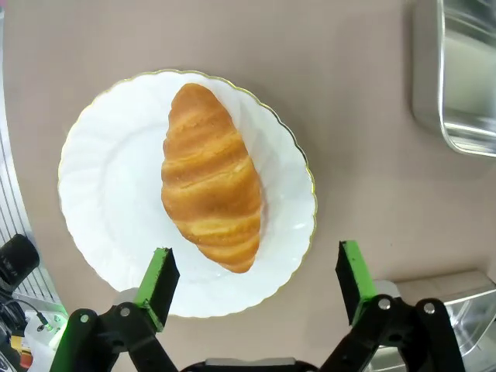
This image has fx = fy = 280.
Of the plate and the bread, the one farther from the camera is the plate.
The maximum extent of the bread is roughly 0.12 meters.
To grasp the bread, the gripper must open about 0.07 meters.
